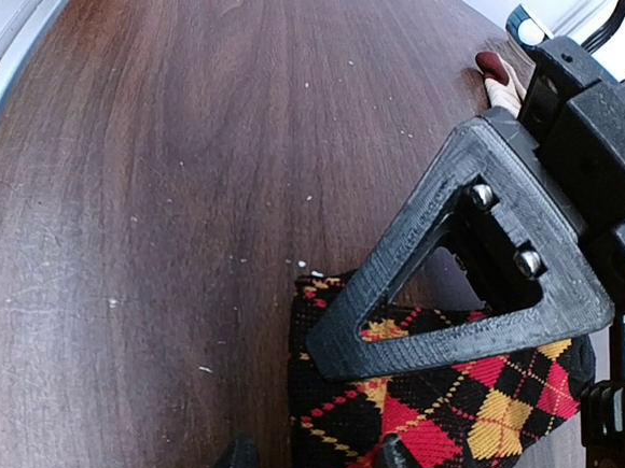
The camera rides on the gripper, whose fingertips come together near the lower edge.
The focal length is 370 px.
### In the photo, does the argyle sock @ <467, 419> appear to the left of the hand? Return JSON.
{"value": false}

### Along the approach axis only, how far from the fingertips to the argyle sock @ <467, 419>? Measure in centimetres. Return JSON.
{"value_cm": 2.6}

